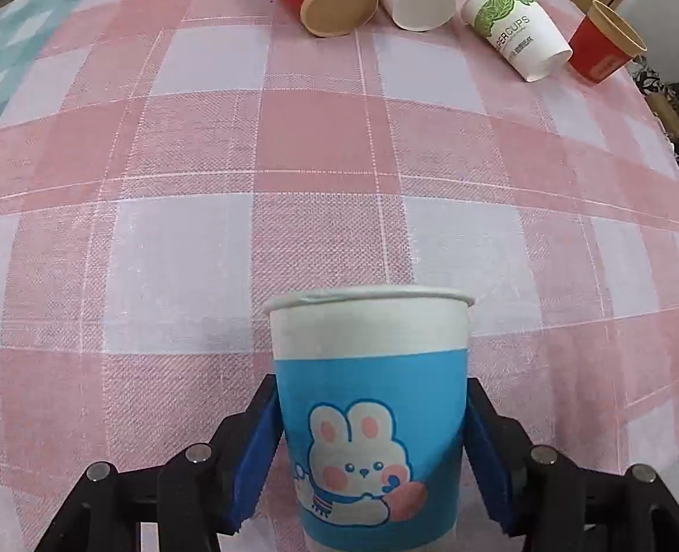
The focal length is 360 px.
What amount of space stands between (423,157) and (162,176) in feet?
0.479

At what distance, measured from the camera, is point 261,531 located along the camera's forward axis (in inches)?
4.91

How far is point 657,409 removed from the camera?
177 millimetres

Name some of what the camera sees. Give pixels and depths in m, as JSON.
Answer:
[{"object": "pink checked tablecloth", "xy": [322, 187], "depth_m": 0.180}, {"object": "white bunny", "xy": [372, 427], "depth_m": 0.084}]

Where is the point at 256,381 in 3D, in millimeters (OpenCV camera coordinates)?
(-36, 44, 146)

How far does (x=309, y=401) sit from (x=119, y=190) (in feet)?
0.499

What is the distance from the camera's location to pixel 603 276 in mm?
199

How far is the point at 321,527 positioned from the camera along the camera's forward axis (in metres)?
0.090

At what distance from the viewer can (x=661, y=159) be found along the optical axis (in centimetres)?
28.0

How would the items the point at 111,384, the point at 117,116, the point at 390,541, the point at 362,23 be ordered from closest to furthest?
the point at 390,541
the point at 111,384
the point at 117,116
the point at 362,23

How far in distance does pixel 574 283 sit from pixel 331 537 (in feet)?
0.651

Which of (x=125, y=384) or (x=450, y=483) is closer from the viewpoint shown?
(x=450, y=483)

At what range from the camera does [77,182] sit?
6.25 inches

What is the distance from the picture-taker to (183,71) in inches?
7.57

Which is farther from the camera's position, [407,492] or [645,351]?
[645,351]

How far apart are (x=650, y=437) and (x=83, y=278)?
0.373 meters

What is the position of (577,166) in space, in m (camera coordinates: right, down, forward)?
(0.184, -0.089, 0.228)

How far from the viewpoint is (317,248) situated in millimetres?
169
